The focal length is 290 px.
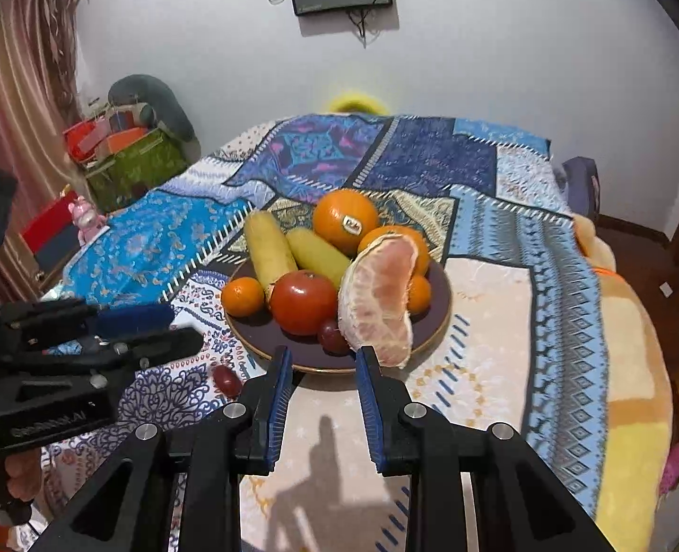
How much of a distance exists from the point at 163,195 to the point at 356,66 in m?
1.03

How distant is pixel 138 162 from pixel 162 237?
48.07 inches

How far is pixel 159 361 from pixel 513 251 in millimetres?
325

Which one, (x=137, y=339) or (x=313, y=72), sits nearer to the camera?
(x=137, y=339)

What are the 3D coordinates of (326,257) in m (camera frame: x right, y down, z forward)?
(-0.010, -0.016, 0.243)

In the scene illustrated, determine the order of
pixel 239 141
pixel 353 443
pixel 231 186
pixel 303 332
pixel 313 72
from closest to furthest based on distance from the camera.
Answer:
pixel 353 443
pixel 303 332
pixel 231 186
pixel 239 141
pixel 313 72

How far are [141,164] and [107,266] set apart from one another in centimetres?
121.6

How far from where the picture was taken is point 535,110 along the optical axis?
920 mm

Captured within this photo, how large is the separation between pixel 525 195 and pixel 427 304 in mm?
275

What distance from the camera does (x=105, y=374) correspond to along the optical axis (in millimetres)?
85

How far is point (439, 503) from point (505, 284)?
24.3cm

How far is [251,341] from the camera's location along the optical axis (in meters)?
0.19

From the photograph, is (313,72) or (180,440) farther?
(313,72)

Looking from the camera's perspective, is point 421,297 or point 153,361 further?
point 421,297

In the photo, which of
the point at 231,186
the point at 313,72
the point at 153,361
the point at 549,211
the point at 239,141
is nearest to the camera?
the point at 153,361

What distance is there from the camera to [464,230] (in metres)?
0.32

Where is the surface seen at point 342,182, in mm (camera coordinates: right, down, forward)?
(5, -137, 418)

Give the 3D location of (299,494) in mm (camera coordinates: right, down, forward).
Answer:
(-22, 133, 141)

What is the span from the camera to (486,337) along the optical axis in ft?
0.69

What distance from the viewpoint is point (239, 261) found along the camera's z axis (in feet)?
0.98

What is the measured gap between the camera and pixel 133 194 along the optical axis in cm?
93.0

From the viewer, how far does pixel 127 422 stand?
0.17 m

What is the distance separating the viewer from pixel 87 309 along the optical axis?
129mm
